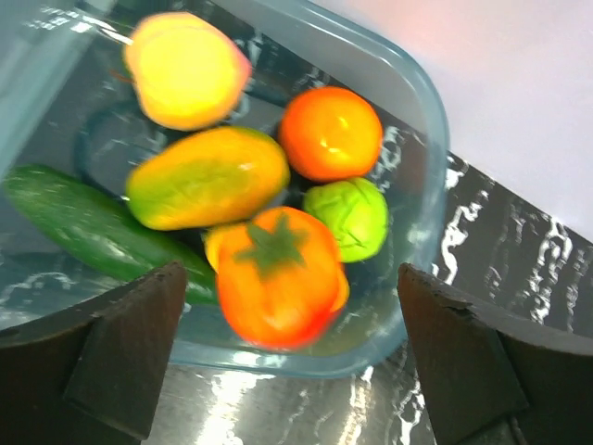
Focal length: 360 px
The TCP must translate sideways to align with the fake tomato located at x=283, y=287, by 6 mm to the left.
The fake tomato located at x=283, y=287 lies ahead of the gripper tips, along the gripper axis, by 12 mm.
